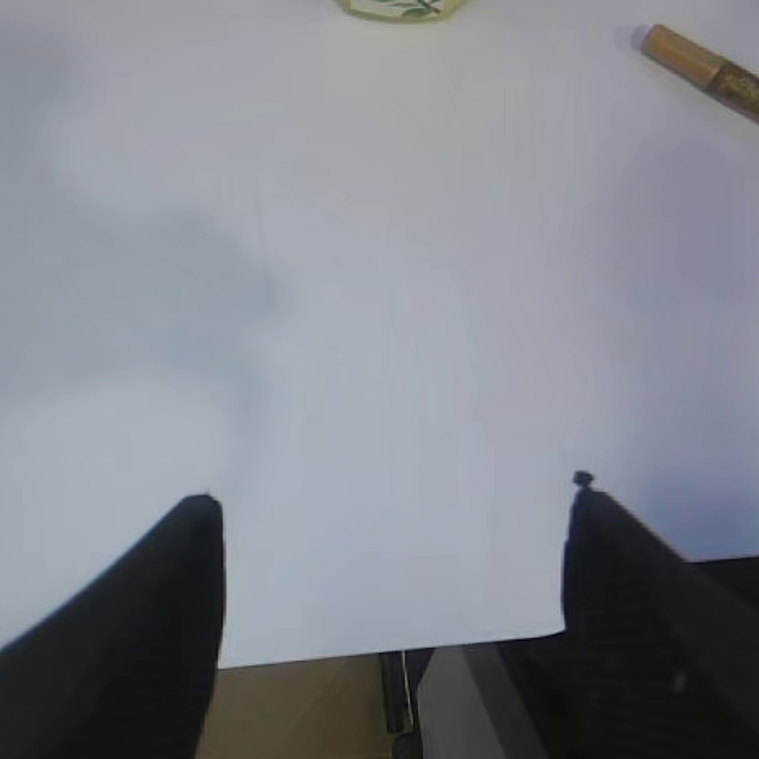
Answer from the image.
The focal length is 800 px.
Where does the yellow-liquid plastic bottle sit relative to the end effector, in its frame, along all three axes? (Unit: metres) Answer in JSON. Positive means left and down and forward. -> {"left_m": -0.02, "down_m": -0.08, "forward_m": 0.25}
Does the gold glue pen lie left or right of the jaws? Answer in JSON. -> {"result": "right"}
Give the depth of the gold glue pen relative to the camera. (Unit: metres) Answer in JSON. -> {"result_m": 0.34}
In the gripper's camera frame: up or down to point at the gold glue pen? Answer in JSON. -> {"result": "up"}
